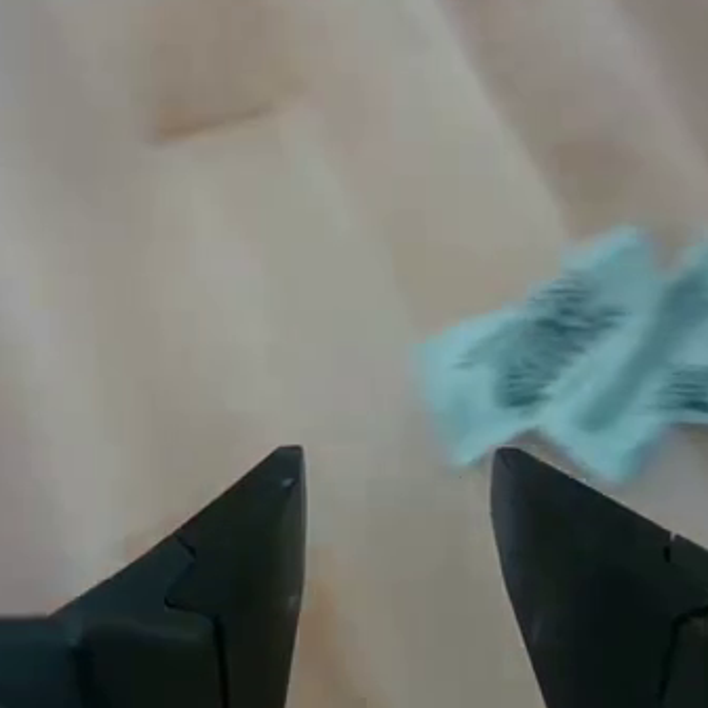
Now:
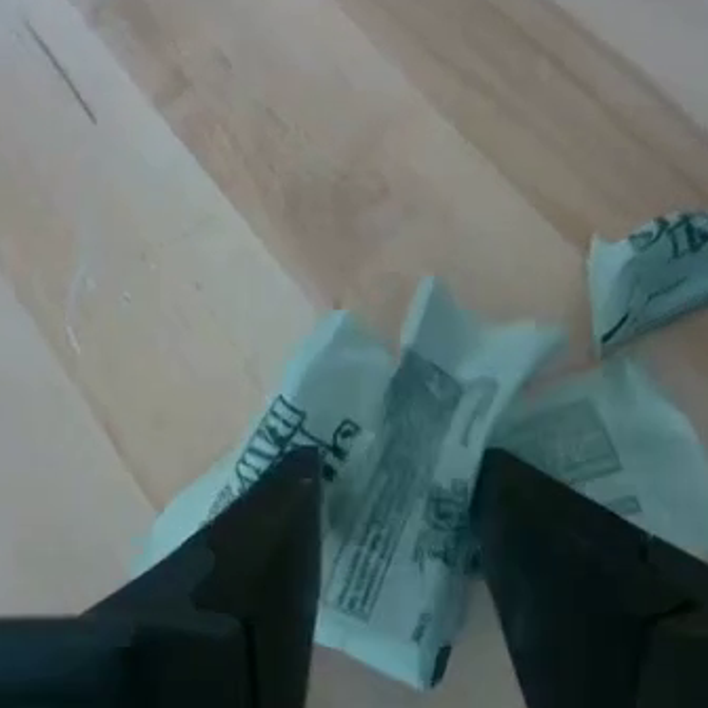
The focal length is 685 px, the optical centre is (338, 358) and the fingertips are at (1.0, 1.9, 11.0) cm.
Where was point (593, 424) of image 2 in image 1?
out of view
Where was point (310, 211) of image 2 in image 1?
[572, 159]
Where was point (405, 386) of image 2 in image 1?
[680, 294]
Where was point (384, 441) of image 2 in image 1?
[650, 325]
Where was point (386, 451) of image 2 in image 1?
[648, 332]
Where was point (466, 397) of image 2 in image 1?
out of view
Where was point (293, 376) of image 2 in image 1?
[586, 260]
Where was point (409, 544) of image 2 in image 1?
[646, 395]
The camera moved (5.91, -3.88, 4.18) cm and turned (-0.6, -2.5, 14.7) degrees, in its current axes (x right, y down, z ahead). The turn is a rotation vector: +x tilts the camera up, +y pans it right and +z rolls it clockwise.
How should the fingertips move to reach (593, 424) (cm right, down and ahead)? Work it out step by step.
In image 1: out of view, so can't triangulate
Depth ≈ 10.9 cm
Right of the camera = (x − centre x) × depth ÷ focal length = (593 − 338) × 10.9 ÷ 685 = 4.1 cm
Down from the camera = (y − centre y) × depth ÷ focal length = (424 − 358) × 10.9 ÷ 685 = 1.1 cm
From the fingertips = (right, down, depth) − fingertips = (4.1, 1.1, 10.9) − (1.0, 1.9, 11.0) = (3.1, -0.8, -0.1) cm
Between the fingers? maybe
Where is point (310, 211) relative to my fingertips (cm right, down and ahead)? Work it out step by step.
In image 1: (572, 159)
Lens distortion: small
Without the rotation = (572, 159) rotated by (0.6, 2.5, -14.7) degrees = (546, 91)
Disparity in x = 546 − 310 = 236 px
Pixels from centre = 546 − 338 = 208 px
Depth = (focal length × move right − pixels from centre × move ahead) ÷ disparity = (685 × 5.91 − 208 × 4.18) ÷ 236 = (4048.35 − 869.44) ÷ 236 = 3178.91 ÷ 236 = 13.5 cm
Right of the camera = (x − centre x) × depth ÷ focal length = (310 − 338) × 13.5 ÷ 685 = -0.6 cm
Down from the camera = (y − centre y) × depth ÷ focal length = (211 − 358) × 13.5 ÷ 685 = -2.9 cm
From the fingertips = (right, down, depth) − fingertips = (-0.6, -2.9, 13.5) − (1.0, 1.9, 11.0) = (-1.6, -4.8, 2.5) cm
Between the fingers? no
